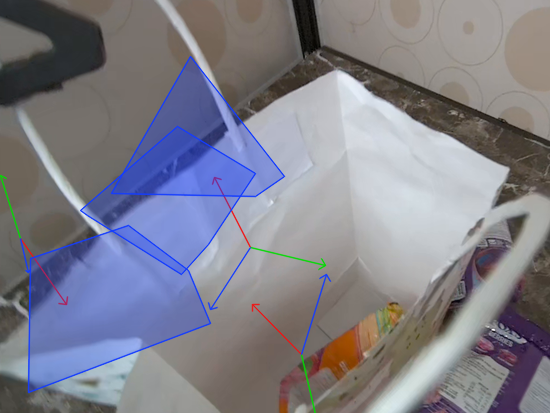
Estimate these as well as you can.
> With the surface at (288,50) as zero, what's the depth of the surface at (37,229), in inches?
-7 inches
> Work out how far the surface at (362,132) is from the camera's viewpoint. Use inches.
10 inches
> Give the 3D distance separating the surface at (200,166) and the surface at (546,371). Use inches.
13 inches
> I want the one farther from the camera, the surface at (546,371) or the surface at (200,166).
the surface at (546,371)
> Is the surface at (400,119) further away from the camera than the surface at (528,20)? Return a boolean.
false
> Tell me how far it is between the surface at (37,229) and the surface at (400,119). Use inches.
23 inches
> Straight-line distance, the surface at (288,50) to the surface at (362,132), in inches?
23 inches
